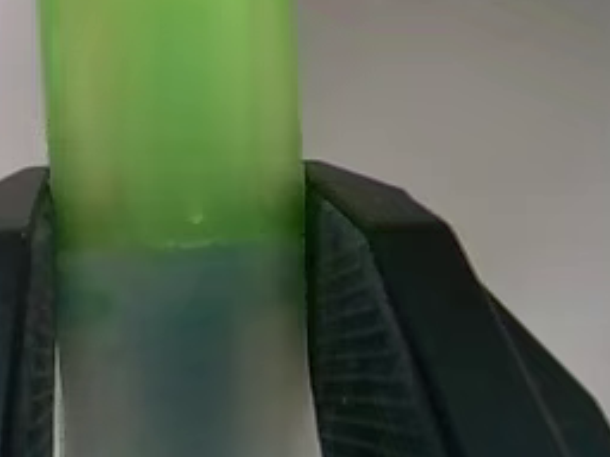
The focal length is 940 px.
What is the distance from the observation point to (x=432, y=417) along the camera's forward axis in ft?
0.21

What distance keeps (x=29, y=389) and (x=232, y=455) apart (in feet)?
0.10

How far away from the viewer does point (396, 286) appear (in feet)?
0.24

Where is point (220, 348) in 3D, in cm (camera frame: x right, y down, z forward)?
(-0.8, 1.1, 9.0)

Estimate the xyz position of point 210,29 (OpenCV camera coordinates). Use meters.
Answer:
(-0.009, -0.019, 0.086)

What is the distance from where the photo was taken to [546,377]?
0.07 meters

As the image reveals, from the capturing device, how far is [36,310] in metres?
0.07

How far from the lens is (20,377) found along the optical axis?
6.3 centimetres

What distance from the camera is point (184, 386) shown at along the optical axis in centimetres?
8.9

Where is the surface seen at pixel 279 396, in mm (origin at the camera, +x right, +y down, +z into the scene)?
(-3, 16, 93)

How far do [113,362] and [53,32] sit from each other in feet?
0.10

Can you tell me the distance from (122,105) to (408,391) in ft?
0.12

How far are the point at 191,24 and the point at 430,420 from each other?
4.1 cm

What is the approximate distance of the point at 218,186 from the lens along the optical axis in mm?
88

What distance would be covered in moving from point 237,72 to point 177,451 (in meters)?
0.04

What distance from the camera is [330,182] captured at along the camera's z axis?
3.63 inches

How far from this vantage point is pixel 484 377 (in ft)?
0.22
